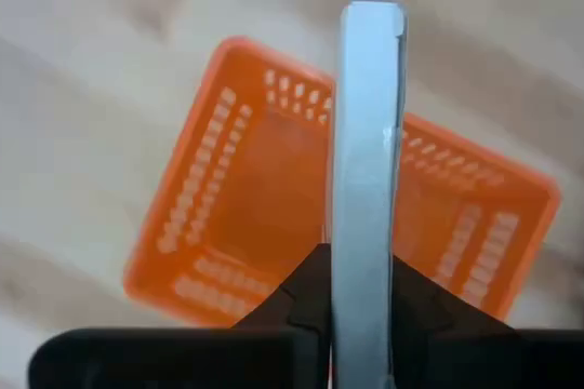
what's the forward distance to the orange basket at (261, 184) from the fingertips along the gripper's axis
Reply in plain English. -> Roughly 3.7 inches ahead of the tips.
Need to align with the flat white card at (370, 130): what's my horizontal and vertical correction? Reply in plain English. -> Translate 0.0 inches right and 1.7 inches up.
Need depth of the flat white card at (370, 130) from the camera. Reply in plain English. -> Roughly 2.6 inches from the viewpoint.
